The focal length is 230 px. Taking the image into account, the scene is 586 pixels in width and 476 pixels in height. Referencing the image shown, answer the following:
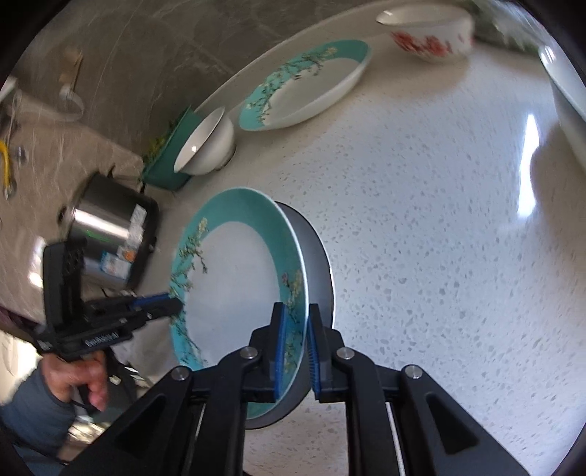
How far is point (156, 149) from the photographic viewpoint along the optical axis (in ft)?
1.147

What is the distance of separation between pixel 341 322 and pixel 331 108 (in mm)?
211

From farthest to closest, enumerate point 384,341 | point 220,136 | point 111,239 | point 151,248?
1. point 151,248
2. point 111,239
3. point 220,136
4. point 384,341

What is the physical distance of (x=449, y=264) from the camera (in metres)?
0.101

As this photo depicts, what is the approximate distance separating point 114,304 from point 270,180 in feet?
0.737

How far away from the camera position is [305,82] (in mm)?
260

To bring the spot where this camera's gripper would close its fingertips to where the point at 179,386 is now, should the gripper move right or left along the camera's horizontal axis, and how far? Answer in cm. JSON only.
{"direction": "left", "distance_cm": 3.7}

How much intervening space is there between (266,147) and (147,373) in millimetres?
394

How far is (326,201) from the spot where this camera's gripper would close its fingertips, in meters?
0.088

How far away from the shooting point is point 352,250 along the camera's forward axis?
5.56 inches

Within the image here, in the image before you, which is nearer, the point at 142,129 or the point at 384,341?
the point at 384,341

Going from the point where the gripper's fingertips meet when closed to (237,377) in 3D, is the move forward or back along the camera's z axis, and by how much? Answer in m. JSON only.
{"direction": "back", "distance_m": 0.068}

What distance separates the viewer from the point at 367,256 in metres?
0.134

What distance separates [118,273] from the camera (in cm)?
34.0

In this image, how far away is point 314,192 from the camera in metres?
0.177

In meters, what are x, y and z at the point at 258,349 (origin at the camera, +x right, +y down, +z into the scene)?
(-0.013, 0.036, 0.078)

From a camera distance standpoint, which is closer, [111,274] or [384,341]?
[384,341]

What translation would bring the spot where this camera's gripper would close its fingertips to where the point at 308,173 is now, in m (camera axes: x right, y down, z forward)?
(0.012, -0.107, 0.060)

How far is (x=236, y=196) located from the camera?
0.170m

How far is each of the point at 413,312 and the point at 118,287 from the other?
0.507 m

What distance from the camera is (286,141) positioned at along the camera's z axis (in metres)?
0.227

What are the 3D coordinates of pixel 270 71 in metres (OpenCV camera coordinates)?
(-0.044, -0.343, 0.318)

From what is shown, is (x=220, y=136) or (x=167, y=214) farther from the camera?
(x=167, y=214)

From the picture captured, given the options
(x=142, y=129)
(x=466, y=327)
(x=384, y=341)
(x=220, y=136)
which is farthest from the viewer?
(x=142, y=129)

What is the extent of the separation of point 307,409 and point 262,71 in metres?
0.492

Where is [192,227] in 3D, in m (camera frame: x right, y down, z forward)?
(-0.102, -0.026, 0.210)

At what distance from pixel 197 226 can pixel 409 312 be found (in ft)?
0.649
